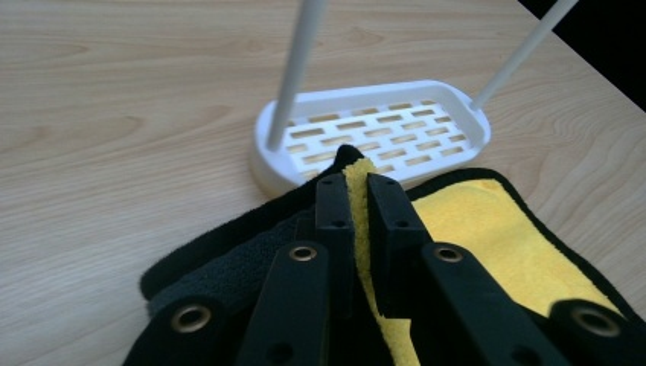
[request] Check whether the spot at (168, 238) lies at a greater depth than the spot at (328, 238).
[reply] yes
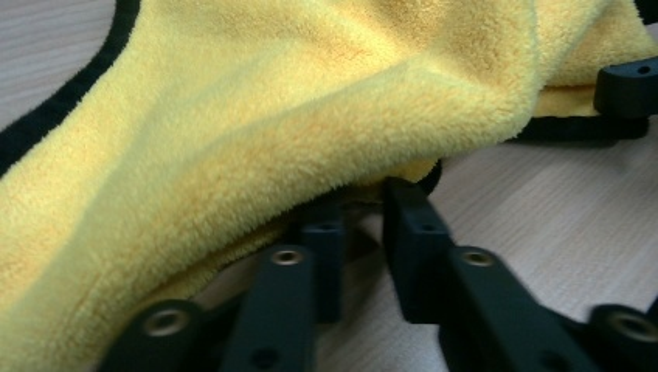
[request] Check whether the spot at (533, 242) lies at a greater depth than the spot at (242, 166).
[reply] yes
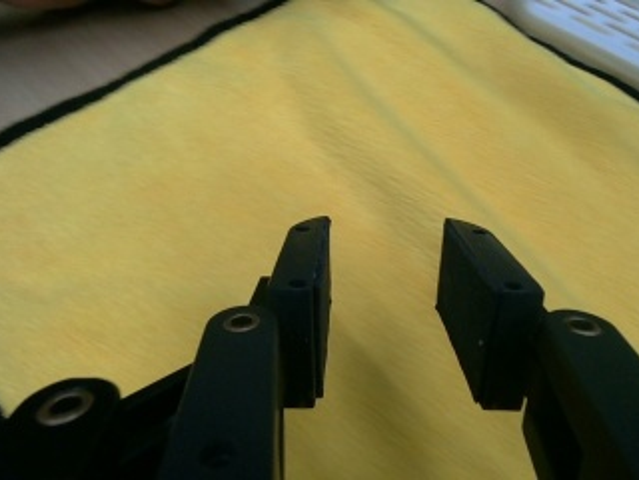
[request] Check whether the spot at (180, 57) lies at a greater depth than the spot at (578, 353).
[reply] yes
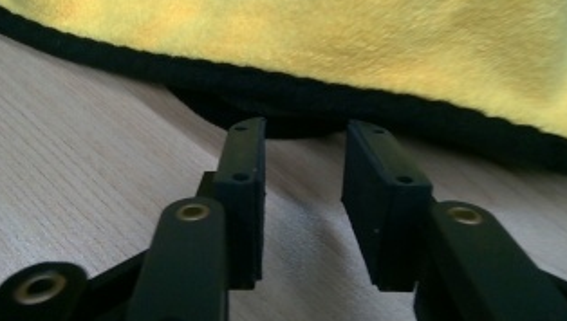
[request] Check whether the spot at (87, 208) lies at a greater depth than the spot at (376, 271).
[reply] yes
